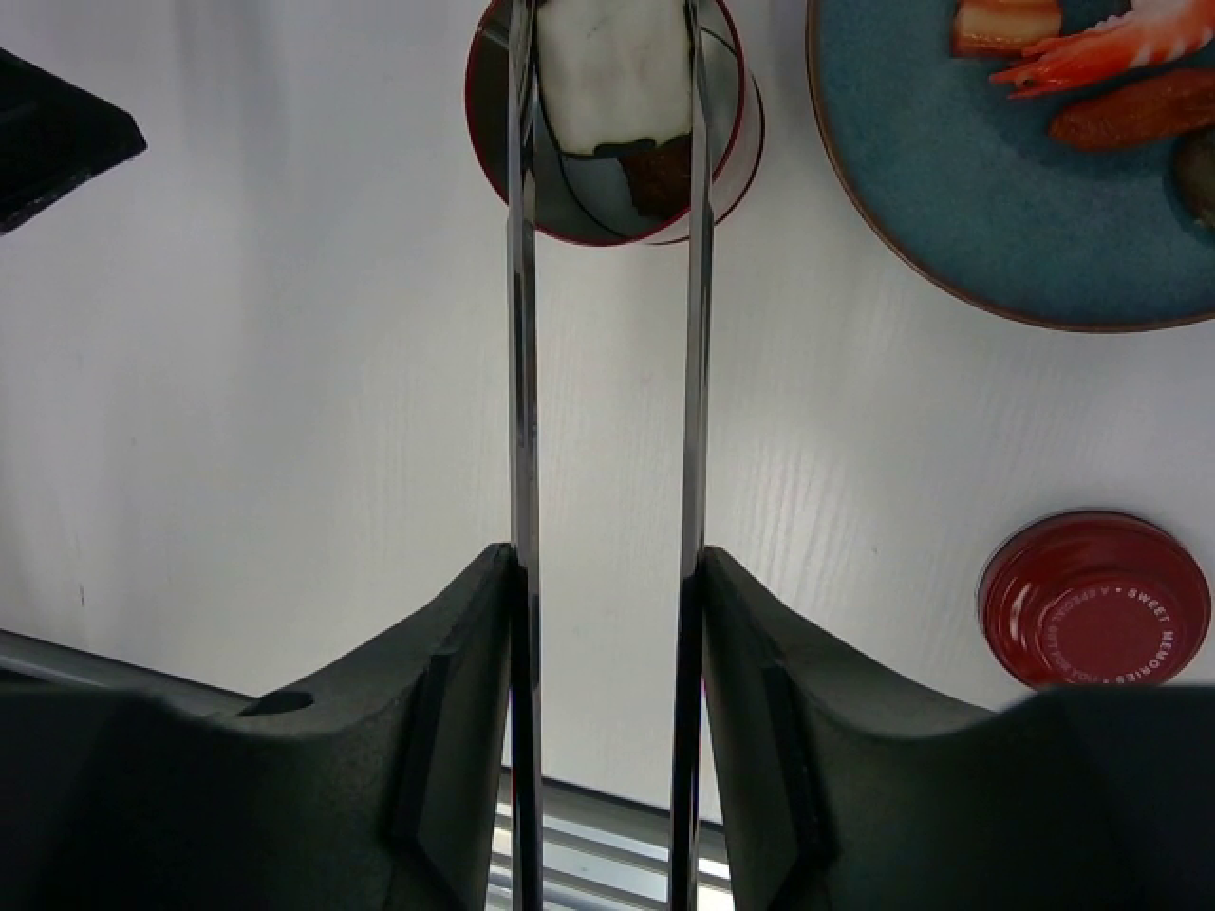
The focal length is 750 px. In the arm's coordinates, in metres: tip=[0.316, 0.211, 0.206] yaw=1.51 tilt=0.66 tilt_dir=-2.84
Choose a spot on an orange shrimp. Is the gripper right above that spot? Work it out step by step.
Orange shrimp: pixel (1162, 42)
Going straight down, the gripper lands at: (725, 397)
Offset right in the picture ≈ 0.141 m
Offset up in the picture ≈ 0.128 m
Picture right, in the arm's axes = (cos(yaw), sin(yaw)) = (cos(1.51), sin(1.51)) = (0.061, 0.998)
Picture up, in the arm's axes = (-sin(yaw), cos(yaw)) = (-0.998, 0.061)
Move = offset right × picture right + offset up × picture up = 0.141 × (0.061, 0.998) + 0.128 × (-0.998, 0.061) = (-0.119, 0.149) m
Goal = tip + move = (0.316, 0.211) + (-0.119, 0.149) = (0.197, 0.360) m
Length of the move = √((-0.119)² + 0.149²) = 0.191 m
Lined up (within 0.02 m)? 0.191 ≥ 0.02, so no
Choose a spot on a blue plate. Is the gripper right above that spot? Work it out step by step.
Blue plate: pixel (1045, 232)
Going straight down, the gripper lands at: (725, 397)
Offset right in the picture ≈ 0.116 m
Offset up in the picture ≈ 0.069 m
Picture right, in the arm's axes = (cos(yaw), sin(yaw)) = (cos(1.51), sin(1.51)) = (0.061, 0.998)
Picture up, in the arm's axes = (-sin(yaw), cos(yaw)) = (-0.998, 0.061)
Move = offset right × picture right + offset up × picture up = 0.116 × (0.061, 0.998) + 0.069 × (-0.998, 0.061) = (-0.062, 0.120) m
Goal = tip + move = (0.316, 0.211) + (-0.062, 0.120) = (0.254, 0.331) m
Length of the move = √((-0.062)² + 0.120²) = 0.135 m
Lined up (within 0.02 m)? 0.135 ≥ 0.02, so no
